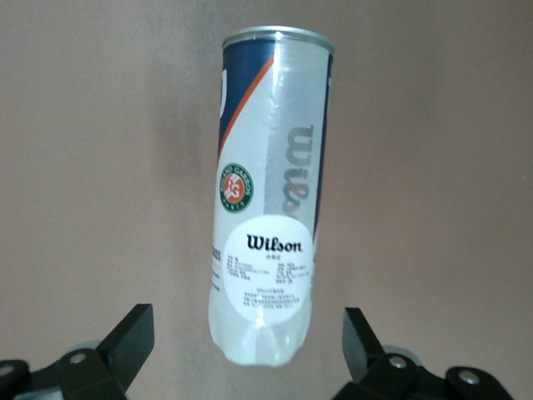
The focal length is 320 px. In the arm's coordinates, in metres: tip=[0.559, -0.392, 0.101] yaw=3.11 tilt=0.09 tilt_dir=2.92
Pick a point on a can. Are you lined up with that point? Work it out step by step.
Can: at (276, 71)
Where the gripper would land: (247, 297)
Error right in the picture ≈ 0.020 m
Error up in the picture ≈ 0.136 m
Picture right, in the arm's axes = (cos(yaw), sin(yaw)) = (cos(3.11), sin(3.11)) = (-1.000, 0.032)
Picture up, in the arm's axes = (-sin(yaw), cos(yaw)) = (-0.032, -1.000)
Move = error right × picture right + error up × picture up = 0.020 × (-1.000, 0.032) + 0.136 × (-0.032, -1.000) = (-0.024, -0.135) m
New position = tip + move = (0.559, -0.392) + (-0.024, -0.135) = (0.535, -0.527) m
Distance to move = √((-0.024)² + (-0.135)²) = 0.137 m
Lined up (within 0.02 m)? 0.137 ≥ 0.02, so no
